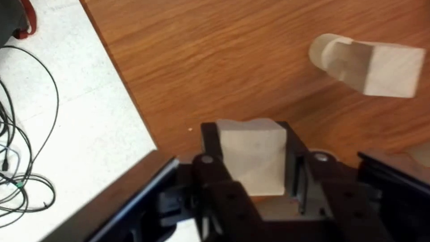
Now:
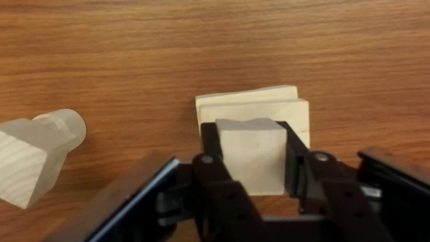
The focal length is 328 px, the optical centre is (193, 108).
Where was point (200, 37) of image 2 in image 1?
out of view
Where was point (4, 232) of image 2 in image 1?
hidden
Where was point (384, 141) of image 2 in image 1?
out of view
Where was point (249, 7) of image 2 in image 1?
out of view
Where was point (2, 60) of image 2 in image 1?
[258, 14]
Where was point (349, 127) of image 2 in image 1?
out of view
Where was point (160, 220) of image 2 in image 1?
on the gripper
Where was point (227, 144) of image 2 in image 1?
moved
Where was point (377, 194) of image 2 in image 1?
on the gripper
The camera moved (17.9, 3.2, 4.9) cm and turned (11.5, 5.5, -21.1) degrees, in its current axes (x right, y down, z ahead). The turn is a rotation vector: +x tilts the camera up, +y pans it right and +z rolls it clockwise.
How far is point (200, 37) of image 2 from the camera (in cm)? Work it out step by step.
Same point in image 1: out of view, so can't triangulate
Estimated depth ≈ 23.0 cm
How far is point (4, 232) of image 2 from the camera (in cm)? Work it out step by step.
Same point in image 1: hidden, so can't triangulate
Estimated depth ≈ 25.3 cm
